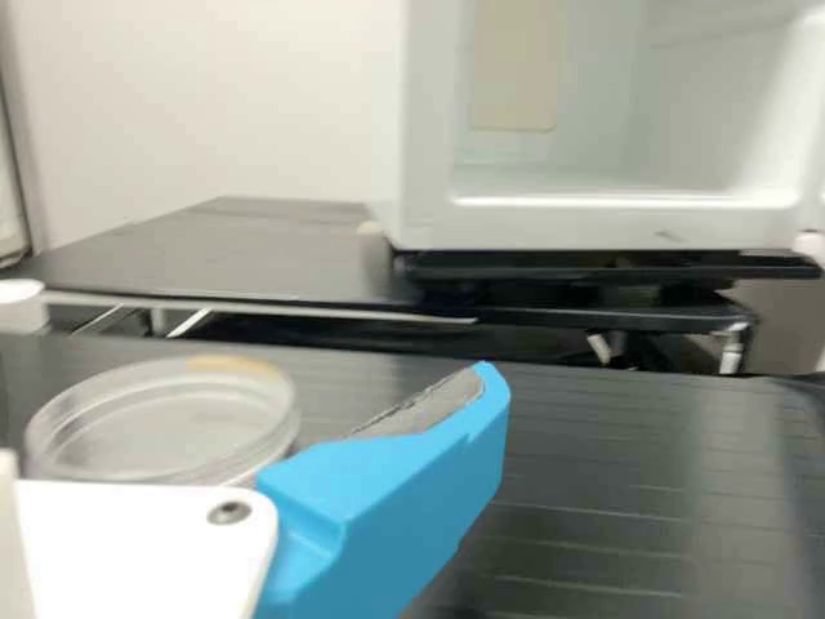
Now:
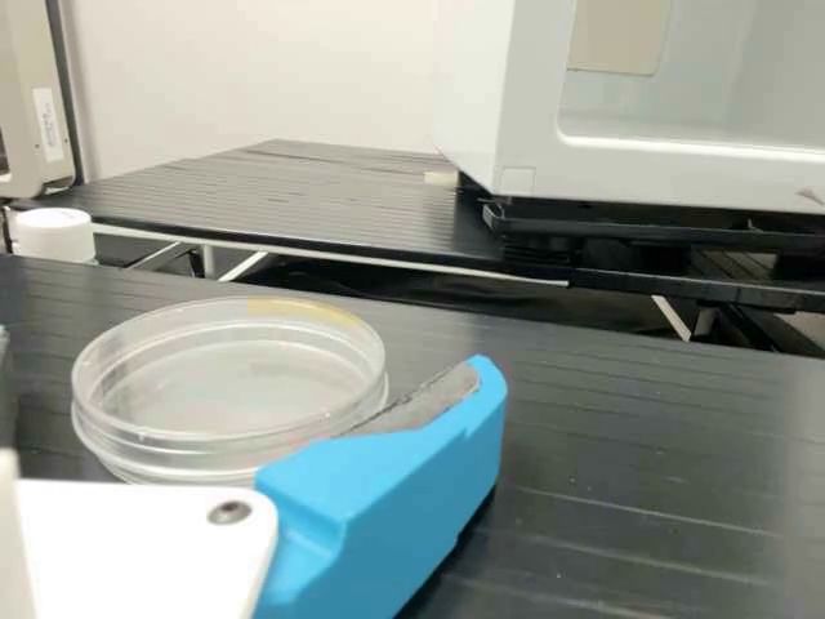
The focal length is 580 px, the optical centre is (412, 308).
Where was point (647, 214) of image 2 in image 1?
[537, 258]
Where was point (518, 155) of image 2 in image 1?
[422, 214]
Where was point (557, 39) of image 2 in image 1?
[443, 119]
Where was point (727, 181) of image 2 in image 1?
[599, 227]
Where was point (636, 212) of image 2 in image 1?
[527, 256]
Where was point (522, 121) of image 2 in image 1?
[422, 186]
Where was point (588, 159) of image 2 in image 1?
[481, 215]
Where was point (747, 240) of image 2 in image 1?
[626, 276]
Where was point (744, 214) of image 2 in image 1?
[619, 253]
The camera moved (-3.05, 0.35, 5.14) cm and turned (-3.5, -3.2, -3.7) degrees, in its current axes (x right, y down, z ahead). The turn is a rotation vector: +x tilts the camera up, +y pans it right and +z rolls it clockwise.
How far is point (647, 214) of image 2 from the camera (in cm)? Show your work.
In image 1: (537, 258)
Lens distortion: small
With the camera's turn undone = (537, 258) rotated by (3.5, 3.2, 3.7) degrees = (577, 231)
Disparity in x = 577 - 647 = -70 px
Pixels from centre = 577 - 412 = 165 px
Depth = (focal length * move right - pixels from centre * move ahead) / disparity = (580 * (-3.05) - 165 * 5.14) / (-70) = (-1769 - 848.1) / (-70) = -2617.1 / (-70) = 37.4 cm
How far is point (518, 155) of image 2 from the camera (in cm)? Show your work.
In image 1: (422, 214)
Lens distortion: small
With the camera's turn undone = (422, 214) rotated by (3.5, 3.2, 3.7) degrees = (462, 179)
Disparity in x = 462 - 518 = -56 px
Pixels from centre = 462 - 412 = 50 px
Depth = (focal length * move right - pixels from centre * move ahead) / disparity = (580 * (-3.05) - 50 * 5.14) / (-56) = (-1769 - 257) / (-56) = -2026 / (-56) = 36.2 cm
